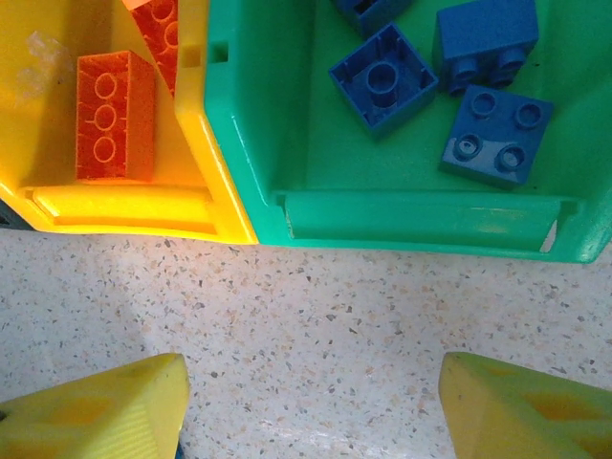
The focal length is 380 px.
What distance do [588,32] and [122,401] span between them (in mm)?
158

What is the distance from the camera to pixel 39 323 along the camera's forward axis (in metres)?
0.229

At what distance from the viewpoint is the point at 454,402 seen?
0.279 ft

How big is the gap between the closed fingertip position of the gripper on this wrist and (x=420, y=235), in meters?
0.065

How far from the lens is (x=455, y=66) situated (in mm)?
139

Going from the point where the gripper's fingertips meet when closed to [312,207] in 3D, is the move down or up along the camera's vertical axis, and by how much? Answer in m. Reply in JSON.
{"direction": "up", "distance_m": 0.044}

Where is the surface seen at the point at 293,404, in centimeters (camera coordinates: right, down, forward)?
(-0.7, 8.4, 18.3)

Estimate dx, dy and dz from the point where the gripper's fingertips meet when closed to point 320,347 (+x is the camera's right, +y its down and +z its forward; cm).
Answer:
(0.5, 2.0, 8.7)

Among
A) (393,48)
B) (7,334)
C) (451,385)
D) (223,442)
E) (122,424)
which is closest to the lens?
(122,424)

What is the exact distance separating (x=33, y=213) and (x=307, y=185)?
12.9 cm

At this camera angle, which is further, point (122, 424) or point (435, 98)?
point (435, 98)

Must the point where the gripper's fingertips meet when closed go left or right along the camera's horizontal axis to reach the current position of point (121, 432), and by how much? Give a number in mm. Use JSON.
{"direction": "left", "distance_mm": 33}

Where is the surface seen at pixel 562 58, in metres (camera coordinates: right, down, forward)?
(0.091, -0.062, 0.131)

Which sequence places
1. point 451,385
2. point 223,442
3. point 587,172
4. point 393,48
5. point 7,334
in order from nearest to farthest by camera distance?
point 451,385 → point 587,172 → point 393,48 → point 223,442 → point 7,334

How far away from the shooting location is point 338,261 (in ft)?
0.584

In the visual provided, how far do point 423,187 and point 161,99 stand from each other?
0.143 meters

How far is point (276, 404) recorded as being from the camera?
0.185m

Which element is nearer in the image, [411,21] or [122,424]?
[122,424]

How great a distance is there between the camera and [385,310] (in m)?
0.172

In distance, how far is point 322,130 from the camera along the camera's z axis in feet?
0.576

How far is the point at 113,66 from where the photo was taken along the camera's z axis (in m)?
0.186

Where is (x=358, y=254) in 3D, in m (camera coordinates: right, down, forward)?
(0.024, 0.010, 0.175)

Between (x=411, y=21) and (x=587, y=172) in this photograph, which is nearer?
(x=587, y=172)

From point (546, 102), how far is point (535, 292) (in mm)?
75

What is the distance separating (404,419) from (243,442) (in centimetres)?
8.3

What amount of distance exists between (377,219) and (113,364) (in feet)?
0.584

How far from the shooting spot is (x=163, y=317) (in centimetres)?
20.4
